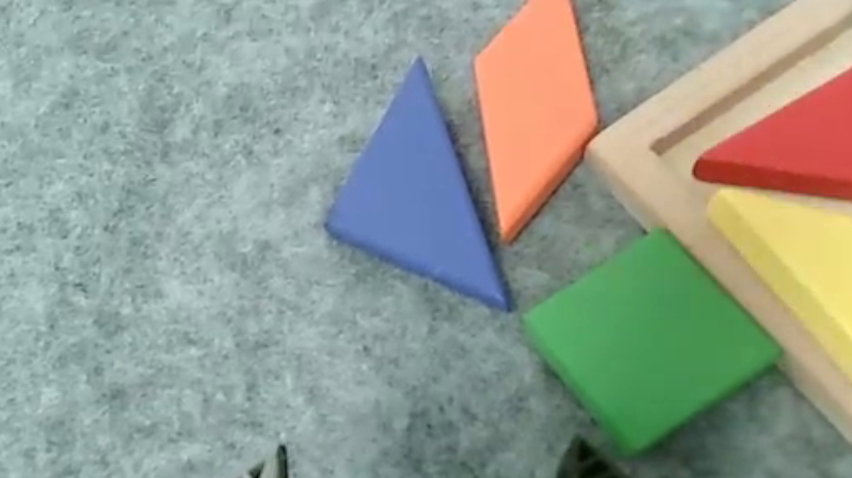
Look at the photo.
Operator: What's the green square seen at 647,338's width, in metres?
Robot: ~0.036 metres
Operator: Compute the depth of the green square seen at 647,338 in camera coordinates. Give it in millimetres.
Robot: ~151 millimetres
